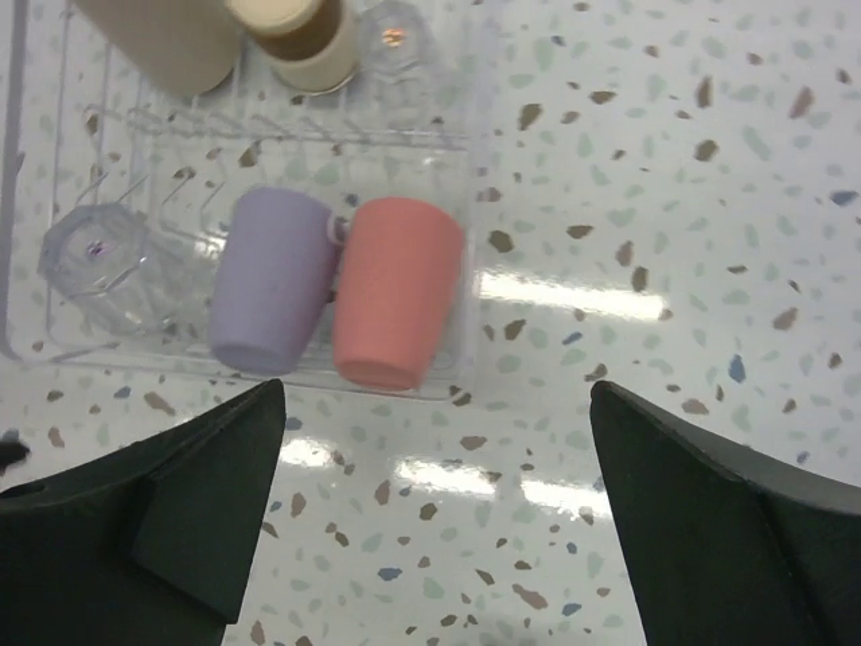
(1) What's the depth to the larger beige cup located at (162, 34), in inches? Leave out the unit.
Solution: 13.8
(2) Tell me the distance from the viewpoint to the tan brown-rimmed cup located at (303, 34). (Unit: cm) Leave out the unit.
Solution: 33.3
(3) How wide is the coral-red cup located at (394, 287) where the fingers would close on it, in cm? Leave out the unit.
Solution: 7.2
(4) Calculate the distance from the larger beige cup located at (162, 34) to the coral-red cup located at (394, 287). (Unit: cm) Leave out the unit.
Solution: 24.0
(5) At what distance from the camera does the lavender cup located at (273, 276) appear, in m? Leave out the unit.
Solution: 0.318
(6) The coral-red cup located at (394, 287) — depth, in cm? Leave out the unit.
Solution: 30.8
